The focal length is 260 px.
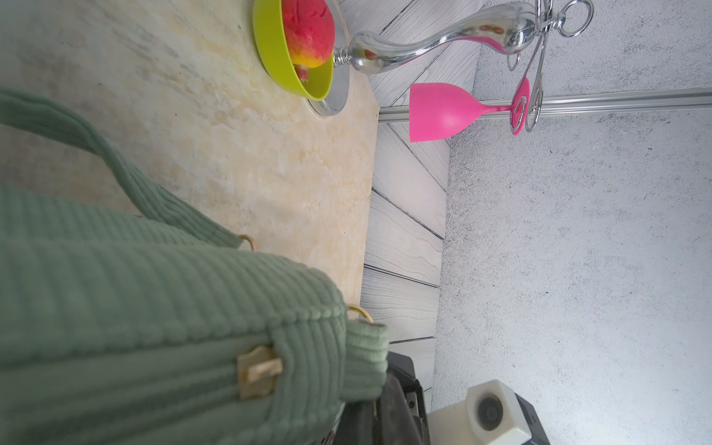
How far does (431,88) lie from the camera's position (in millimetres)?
399

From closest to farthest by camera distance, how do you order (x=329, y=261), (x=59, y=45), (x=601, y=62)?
(x=59, y=45) < (x=329, y=261) < (x=601, y=62)

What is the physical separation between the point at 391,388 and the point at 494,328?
692mm

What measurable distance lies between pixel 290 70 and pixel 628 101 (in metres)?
0.806

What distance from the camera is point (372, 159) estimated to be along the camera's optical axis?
2.387ft

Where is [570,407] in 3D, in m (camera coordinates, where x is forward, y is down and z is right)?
(0.564, 0.413, 0.513)

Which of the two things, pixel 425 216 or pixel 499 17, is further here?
pixel 425 216

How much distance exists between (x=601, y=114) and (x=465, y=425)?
807 mm

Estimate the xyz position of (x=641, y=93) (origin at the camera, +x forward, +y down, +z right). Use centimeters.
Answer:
(59.5, -28.5, 67.5)

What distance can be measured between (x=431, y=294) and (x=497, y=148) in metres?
0.413

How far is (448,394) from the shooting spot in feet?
2.131

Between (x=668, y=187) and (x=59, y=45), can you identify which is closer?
(x=59, y=45)

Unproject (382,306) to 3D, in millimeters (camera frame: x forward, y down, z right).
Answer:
(722, 227, 80)

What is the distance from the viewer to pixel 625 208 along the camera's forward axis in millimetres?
591

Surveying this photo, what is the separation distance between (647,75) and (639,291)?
0.453 metres

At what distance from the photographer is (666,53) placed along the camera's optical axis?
1.651 feet

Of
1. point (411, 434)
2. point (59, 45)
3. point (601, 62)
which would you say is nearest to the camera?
point (411, 434)

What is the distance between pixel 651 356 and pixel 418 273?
1.781ft

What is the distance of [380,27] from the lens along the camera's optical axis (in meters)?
0.518

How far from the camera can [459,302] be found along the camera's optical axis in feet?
2.207

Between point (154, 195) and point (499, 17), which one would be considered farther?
point (499, 17)

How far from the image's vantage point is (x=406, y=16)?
492mm

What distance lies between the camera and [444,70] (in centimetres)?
61.8
